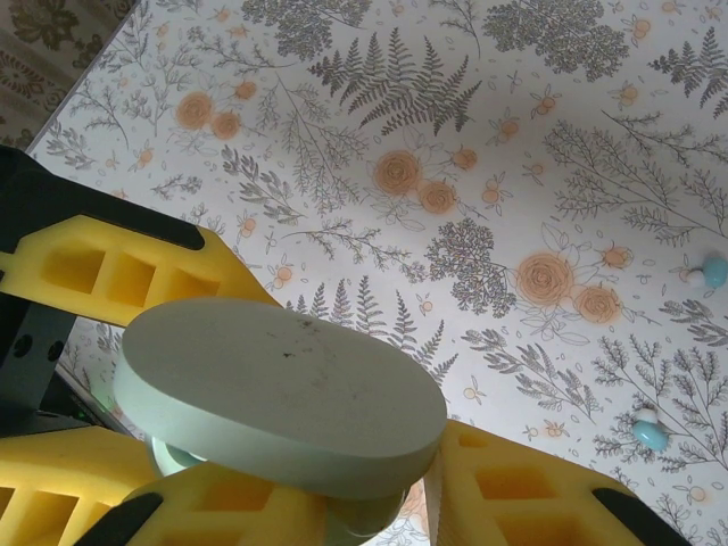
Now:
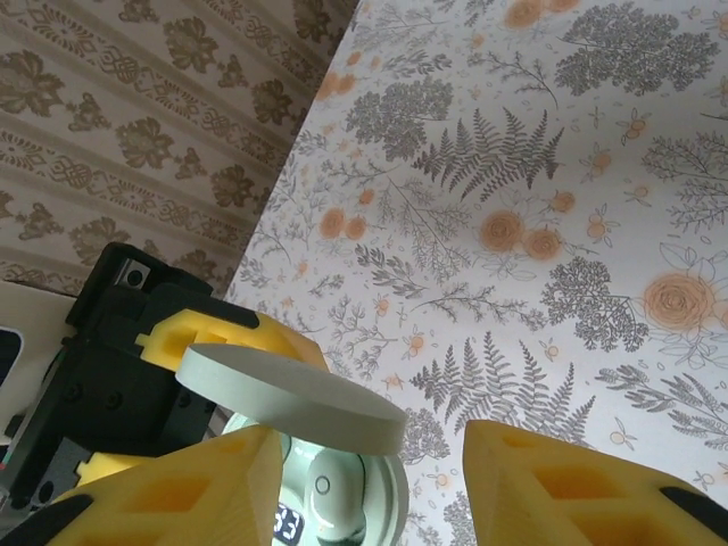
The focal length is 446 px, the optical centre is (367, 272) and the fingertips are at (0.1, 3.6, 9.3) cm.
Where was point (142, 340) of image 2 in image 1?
[2, 262]
